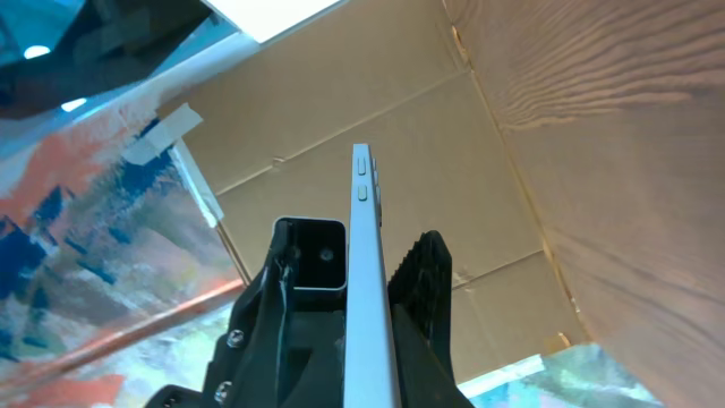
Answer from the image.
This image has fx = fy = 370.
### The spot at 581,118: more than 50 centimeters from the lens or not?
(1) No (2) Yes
1

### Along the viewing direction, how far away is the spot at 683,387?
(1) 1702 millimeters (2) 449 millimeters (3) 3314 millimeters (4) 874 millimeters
2

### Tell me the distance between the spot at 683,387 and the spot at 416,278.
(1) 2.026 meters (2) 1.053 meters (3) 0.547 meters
3

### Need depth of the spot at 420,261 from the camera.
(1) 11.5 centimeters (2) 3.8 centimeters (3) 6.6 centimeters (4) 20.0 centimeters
1

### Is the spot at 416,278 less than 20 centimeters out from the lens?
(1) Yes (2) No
1

